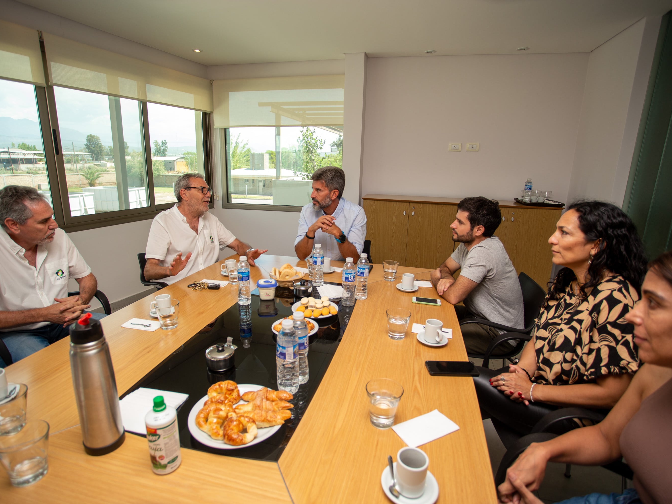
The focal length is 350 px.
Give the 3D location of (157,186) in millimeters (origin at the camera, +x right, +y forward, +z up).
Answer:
(-2307, 4491, 846)

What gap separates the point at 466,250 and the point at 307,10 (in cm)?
248

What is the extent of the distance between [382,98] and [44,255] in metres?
4.03

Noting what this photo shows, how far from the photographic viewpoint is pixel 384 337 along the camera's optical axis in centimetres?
163

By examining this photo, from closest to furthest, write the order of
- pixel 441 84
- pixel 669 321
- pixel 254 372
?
pixel 669 321, pixel 254 372, pixel 441 84

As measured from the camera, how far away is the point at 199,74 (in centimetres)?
493

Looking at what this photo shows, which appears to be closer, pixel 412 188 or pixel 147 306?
pixel 147 306

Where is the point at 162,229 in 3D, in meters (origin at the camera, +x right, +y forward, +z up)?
(-1.35, 2.72, 0.18)

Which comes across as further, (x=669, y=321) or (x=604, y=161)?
(x=604, y=161)

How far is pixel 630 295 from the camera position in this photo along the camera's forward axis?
1.38 metres

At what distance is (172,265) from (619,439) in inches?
101

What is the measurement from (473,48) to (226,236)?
3472 millimetres

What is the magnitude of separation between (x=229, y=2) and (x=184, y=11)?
49cm

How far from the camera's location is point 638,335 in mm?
1014

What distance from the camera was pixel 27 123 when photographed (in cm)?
311

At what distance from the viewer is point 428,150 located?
4662 mm

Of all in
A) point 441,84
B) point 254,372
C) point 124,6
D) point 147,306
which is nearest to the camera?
point 254,372

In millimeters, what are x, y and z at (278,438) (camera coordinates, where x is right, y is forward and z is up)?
(-166, 1017, -542)

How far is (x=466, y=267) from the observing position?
215 cm

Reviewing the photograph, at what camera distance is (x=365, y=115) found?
15.5 feet

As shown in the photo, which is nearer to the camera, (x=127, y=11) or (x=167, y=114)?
(x=127, y=11)

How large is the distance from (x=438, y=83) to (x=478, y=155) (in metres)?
1.04

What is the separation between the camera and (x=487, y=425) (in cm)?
229
